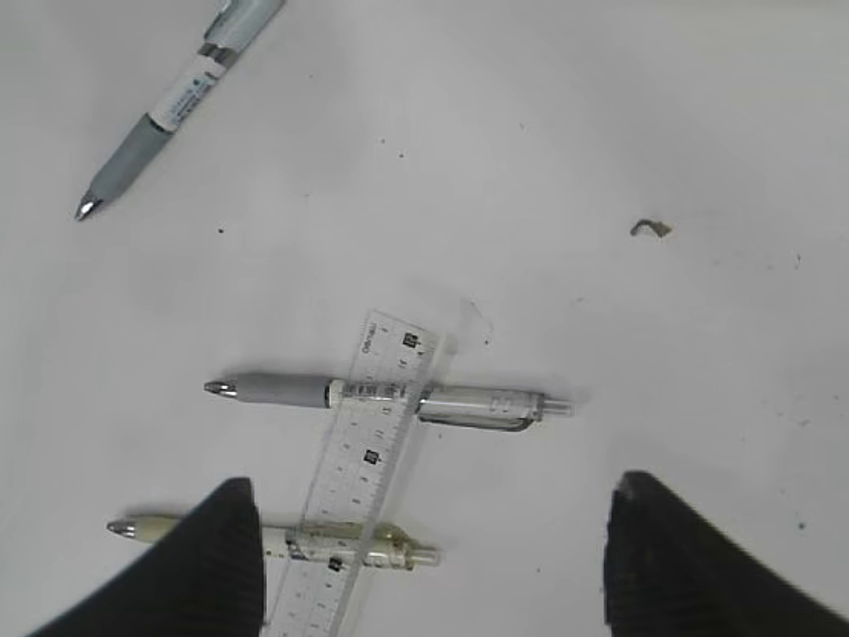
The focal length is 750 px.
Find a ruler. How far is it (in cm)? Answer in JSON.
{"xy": [394, 352], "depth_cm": 29.6}
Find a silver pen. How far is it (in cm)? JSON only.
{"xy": [327, 544], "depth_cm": 31.1}
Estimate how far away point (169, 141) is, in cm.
30.2
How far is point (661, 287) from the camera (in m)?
0.270
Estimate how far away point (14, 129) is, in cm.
31.8
